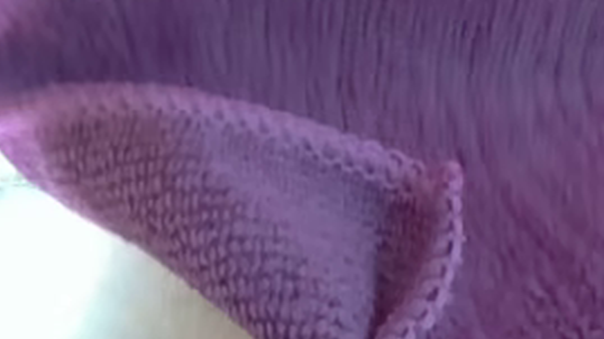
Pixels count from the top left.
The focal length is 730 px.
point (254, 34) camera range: 5.0 in.
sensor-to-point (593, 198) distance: 5.7 in.
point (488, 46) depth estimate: 5.4 in.
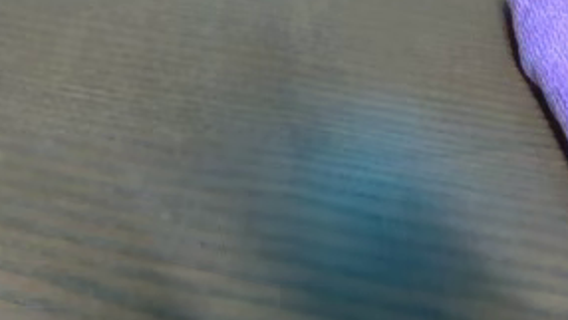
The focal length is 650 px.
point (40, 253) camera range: 8.0 in.
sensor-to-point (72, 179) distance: 8.5 in.
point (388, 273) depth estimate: 8.3 in.
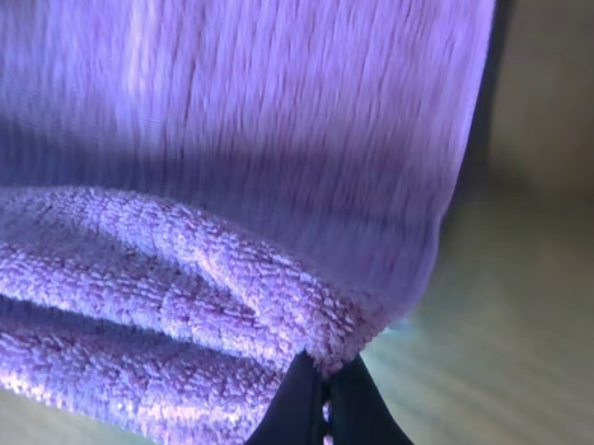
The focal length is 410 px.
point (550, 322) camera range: 5.4 in.
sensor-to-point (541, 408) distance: 5.6 in.
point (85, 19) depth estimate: 7.0 in.
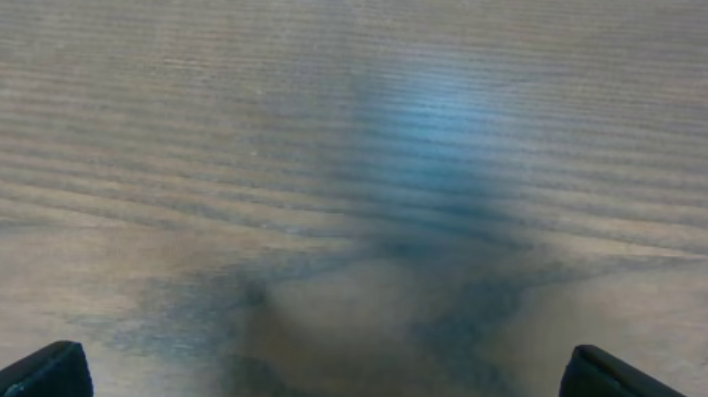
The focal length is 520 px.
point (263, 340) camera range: 7.0 in.
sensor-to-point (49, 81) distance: 8.6 in.
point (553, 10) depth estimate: 9.8 in.
